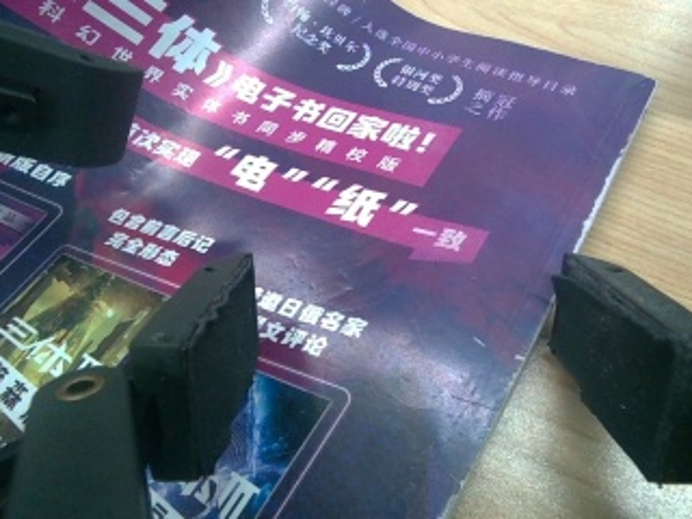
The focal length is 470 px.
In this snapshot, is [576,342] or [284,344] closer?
[576,342]

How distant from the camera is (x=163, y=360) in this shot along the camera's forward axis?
0.201 ft

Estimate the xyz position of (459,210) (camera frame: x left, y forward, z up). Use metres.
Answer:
(-0.028, 0.115, 0.012)

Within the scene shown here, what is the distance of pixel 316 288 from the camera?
0.361ft

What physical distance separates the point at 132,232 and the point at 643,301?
0.117 meters

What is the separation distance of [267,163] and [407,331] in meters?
0.064

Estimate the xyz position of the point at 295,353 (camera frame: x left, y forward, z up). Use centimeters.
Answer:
(1.1, 10.2, -2.0)

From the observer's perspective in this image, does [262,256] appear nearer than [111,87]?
No

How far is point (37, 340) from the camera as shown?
114 mm

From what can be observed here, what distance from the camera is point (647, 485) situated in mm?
86

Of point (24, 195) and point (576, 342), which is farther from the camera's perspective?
point (24, 195)

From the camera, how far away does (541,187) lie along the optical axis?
115mm

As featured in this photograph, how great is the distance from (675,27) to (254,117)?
142 mm

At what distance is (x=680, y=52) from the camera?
0.474ft

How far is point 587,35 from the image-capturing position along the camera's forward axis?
155 mm

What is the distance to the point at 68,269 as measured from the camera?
0.405 feet

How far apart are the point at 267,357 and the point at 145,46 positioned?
0.113 m

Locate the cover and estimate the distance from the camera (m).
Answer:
(364, 217), 0.119 m
